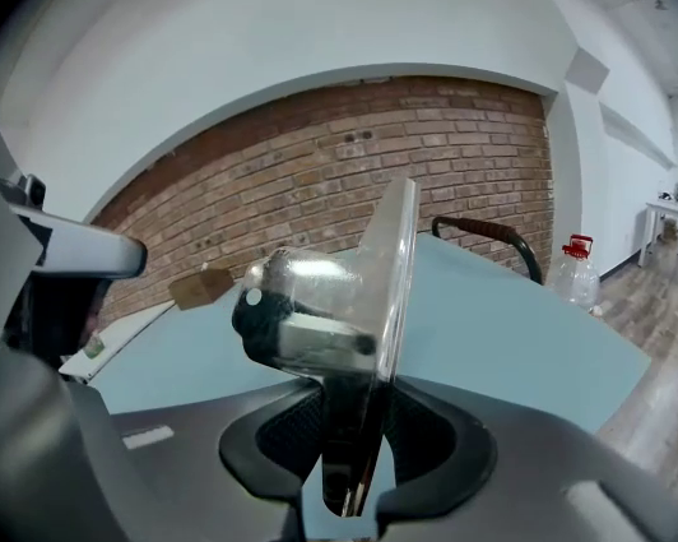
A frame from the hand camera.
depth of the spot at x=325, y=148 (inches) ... 27
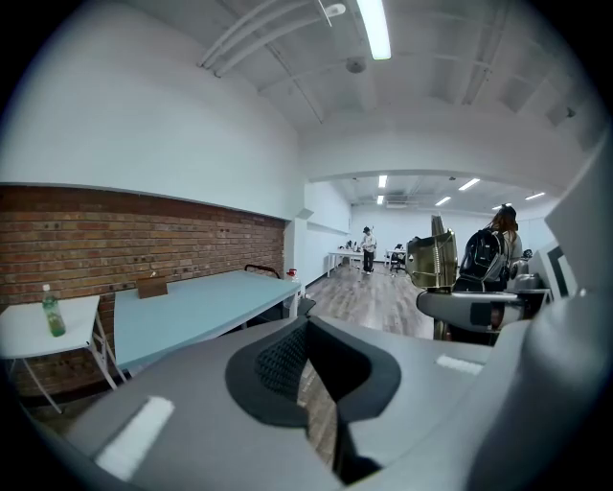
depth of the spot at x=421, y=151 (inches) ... 57
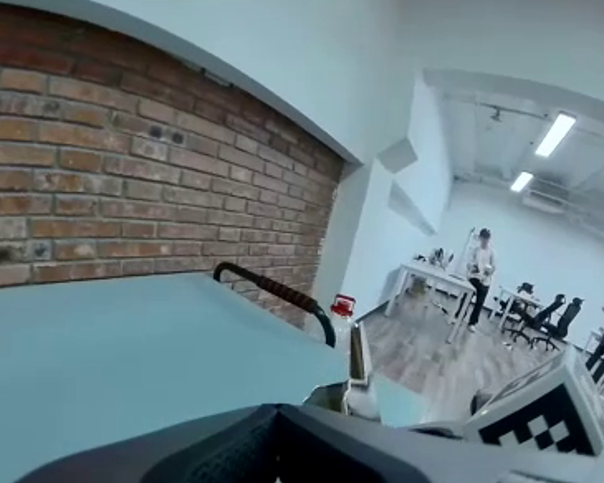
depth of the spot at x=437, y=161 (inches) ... 129
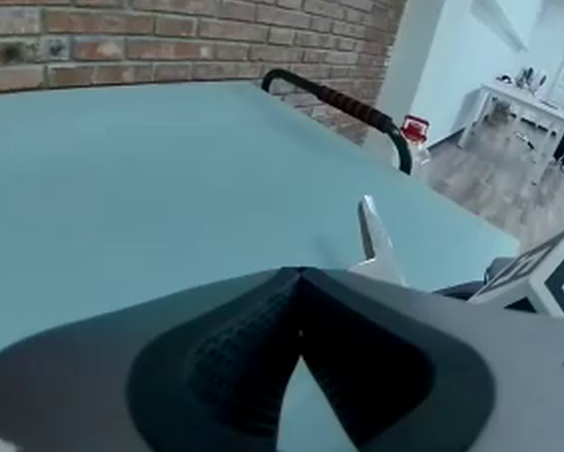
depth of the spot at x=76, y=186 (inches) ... 14
